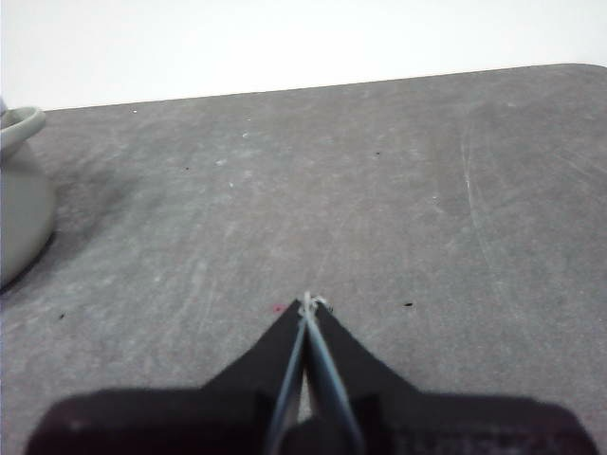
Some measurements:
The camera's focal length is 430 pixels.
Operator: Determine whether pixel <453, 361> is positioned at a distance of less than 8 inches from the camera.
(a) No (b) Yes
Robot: (a)
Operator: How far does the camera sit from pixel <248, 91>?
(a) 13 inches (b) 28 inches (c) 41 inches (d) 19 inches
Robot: (b)
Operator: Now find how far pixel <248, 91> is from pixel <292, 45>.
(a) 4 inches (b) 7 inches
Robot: (a)
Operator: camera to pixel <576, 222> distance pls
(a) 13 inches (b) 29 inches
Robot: (a)
